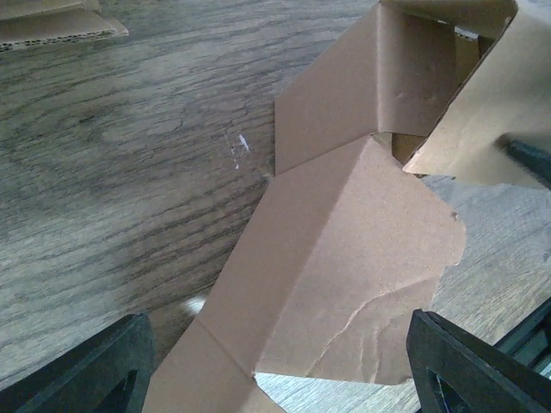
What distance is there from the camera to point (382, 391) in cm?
27.3

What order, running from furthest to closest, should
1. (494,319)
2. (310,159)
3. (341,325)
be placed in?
1. (494,319)
2. (310,159)
3. (341,325)

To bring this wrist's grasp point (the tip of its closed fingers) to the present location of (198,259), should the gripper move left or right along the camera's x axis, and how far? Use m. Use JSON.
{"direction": "left", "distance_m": 0.052}

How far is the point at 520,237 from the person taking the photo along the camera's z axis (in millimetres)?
353

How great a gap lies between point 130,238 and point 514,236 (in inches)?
14.43

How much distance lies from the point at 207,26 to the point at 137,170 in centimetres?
10.7

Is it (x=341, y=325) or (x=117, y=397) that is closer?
(x=117, y=397)

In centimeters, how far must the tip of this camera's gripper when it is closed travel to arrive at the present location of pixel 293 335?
2.6

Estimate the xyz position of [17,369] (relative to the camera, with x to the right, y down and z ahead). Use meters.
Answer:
(-0.138, 0.084, 0.176)

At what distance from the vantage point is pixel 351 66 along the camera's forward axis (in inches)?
5.89

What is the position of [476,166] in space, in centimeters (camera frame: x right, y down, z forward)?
(8.0, -1.7, 13.5)

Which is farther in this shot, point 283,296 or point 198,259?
point 198,259

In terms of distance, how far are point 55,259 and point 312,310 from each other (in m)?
0.149

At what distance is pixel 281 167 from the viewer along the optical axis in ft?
0.710

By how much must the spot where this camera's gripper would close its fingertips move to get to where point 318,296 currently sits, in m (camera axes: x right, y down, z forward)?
(0.014, -0.004, 0.026)

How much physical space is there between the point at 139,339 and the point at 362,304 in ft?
0.242

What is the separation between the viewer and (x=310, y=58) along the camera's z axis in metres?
0.254

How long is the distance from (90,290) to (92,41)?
0.471 feet

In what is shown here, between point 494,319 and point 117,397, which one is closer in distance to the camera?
point 117,397

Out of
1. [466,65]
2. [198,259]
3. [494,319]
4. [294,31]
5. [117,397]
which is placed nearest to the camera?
[117,397]

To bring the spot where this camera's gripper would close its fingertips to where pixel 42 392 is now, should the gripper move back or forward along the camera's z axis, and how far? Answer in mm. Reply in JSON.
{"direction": "back", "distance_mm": 40}

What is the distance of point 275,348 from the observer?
0.386 ft

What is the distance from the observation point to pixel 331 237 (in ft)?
0.408

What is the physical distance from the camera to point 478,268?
325 millimetres

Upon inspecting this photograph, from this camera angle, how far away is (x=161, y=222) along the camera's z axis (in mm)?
207

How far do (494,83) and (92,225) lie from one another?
0.202 metres

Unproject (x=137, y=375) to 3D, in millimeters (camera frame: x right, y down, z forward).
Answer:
(-36, 42, 85)
